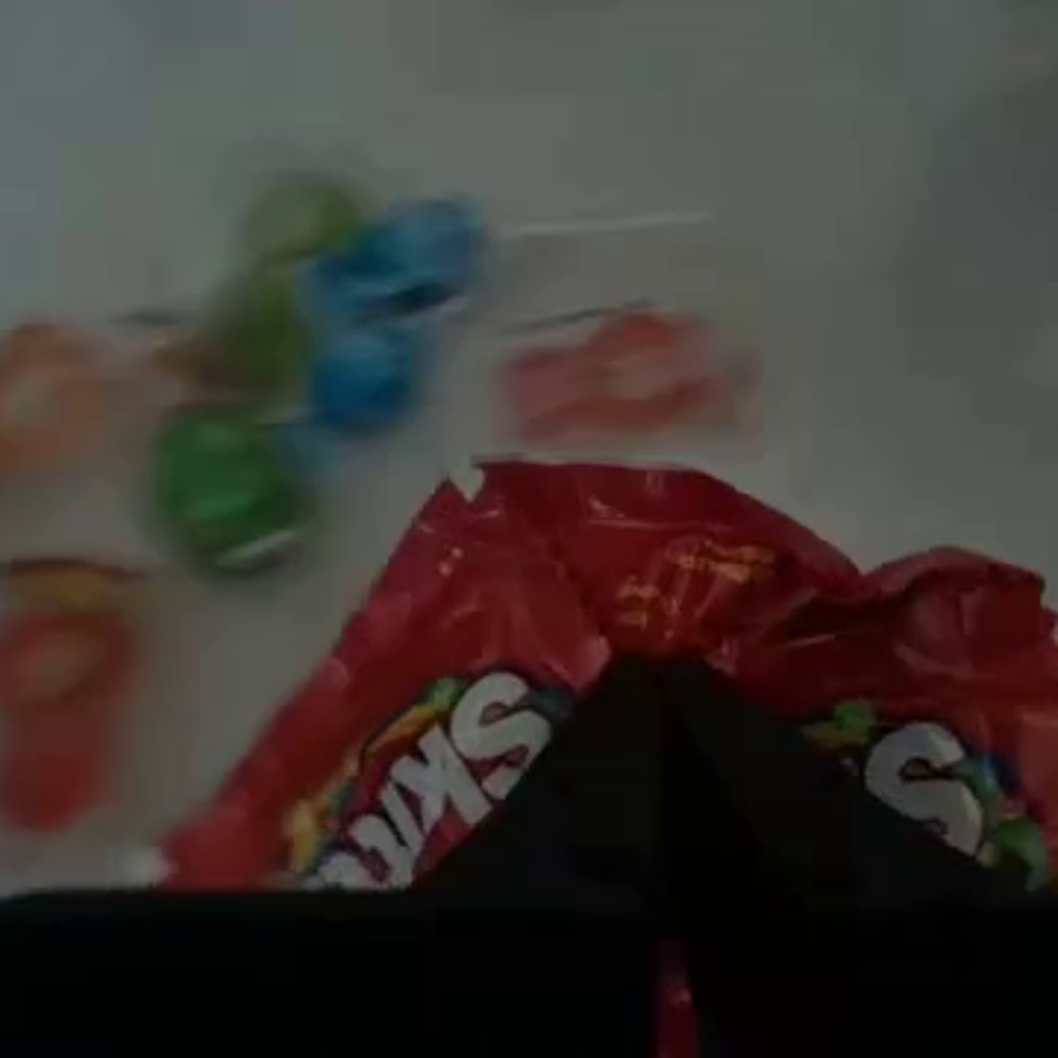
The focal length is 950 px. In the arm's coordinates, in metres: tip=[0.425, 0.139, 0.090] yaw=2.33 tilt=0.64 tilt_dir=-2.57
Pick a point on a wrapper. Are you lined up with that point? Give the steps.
Wrapper: at (648, 636)
Going straight down, the gripper lands at: (577, 751)
Gap right in the picture: about -0.002 m
Gap up in the picture: about 0.008 m
Picture right, in the arm's axes = (cos(yaw), sin(yaw)) = (cos(2.33), sin(2.33)) = (-0.688, 0.725)
Picture up, in the arm's axes = (-sin(yaw), cos(yaw)) = (-0.725, -0.688)
Move = gap right * picture right + gap up * picture up = -0.002 * (-0.688, 0.725) + 0.008 * (-0.725, -0.688) = (-0.004, -0.007) m
Target = tip + move = (0.425, 0.139) + (-0.004, -0.007) = (0.421, 0.132) m
Distance to move = sqrt((-0.004)^2 + (-0.007)^2) = 0.008 m
Lined up (within 0.02 m)? 0.008 < 0.02, so yes
